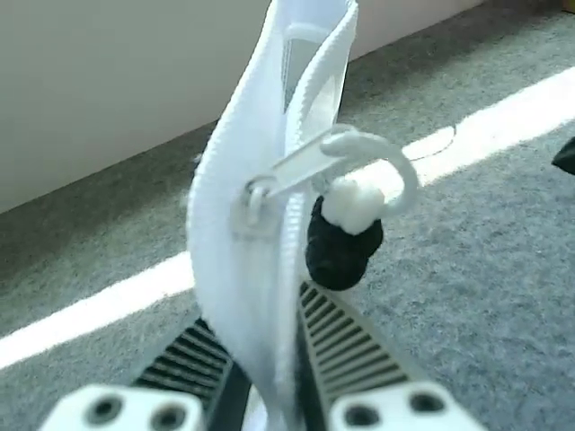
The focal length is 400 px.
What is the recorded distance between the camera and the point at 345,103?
0.457 meters

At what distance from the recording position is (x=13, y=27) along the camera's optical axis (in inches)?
14.78

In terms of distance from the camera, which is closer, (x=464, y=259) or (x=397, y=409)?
(x=397, y=409)

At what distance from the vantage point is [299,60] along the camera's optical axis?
141 millimetres

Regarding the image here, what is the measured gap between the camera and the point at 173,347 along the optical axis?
9.2 cm

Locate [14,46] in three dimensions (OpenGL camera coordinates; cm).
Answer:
(-25.9, 16.0, -38.5)

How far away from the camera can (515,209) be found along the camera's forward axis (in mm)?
302

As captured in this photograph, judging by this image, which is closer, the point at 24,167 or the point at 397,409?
the point at 397,409

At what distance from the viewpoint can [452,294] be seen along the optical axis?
0.268 meters

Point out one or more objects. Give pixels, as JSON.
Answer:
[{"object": "pouch", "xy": [243, 233]}]

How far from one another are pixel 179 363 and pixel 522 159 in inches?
13.31

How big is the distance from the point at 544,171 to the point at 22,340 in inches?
17.28

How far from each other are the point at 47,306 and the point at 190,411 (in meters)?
0.339

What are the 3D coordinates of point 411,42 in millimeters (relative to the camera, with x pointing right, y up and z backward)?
(159, 219, -519)

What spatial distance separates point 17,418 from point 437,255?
31.7 cm

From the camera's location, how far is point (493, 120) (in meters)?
0.378

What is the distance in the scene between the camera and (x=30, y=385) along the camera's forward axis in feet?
0.978

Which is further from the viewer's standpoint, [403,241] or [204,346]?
[403,241]
